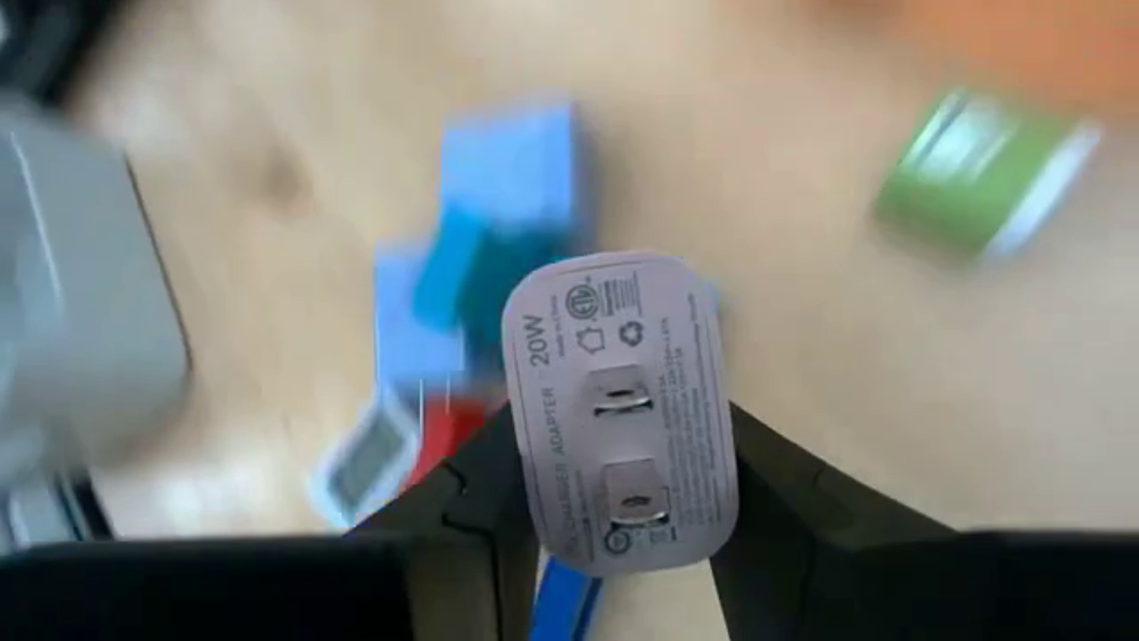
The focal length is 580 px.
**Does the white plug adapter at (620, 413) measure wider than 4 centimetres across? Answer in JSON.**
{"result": false}

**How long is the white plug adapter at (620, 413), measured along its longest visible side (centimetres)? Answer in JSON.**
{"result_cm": 4.1}

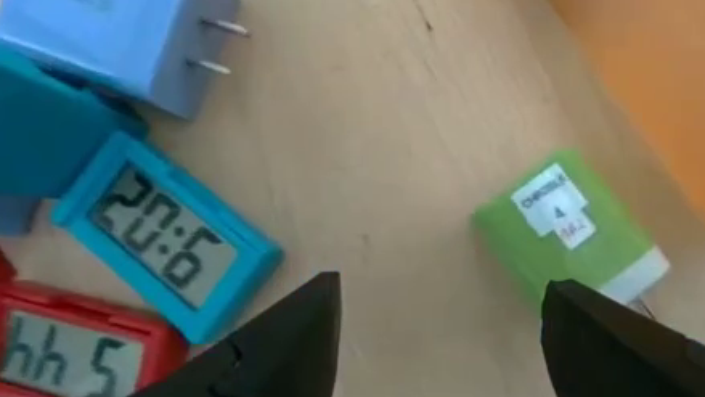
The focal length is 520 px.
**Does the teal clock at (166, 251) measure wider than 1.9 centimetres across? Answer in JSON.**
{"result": true}

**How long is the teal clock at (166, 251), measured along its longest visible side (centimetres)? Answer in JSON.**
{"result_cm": 6.0}

